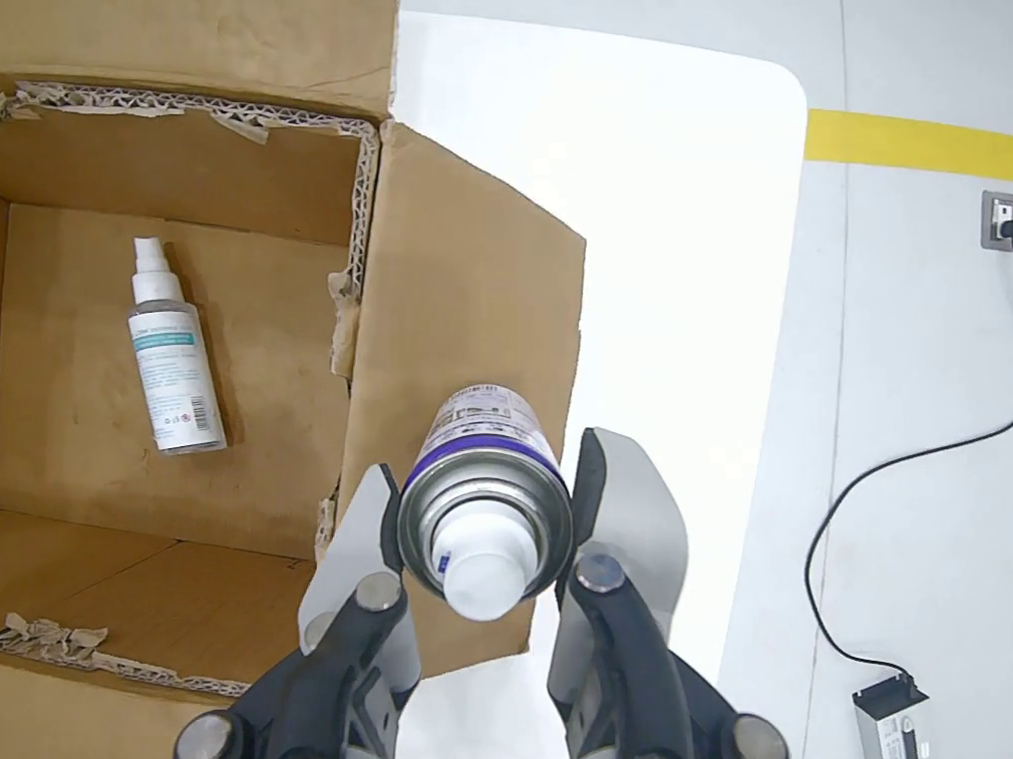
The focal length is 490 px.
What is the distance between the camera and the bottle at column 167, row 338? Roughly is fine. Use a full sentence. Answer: The photo places the bottle at column 167, row 338 at a depth of 30cm.
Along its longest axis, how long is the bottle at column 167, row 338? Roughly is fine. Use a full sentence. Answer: Tip to tip, the bottle at column 167, row 338 measures about 14cm.
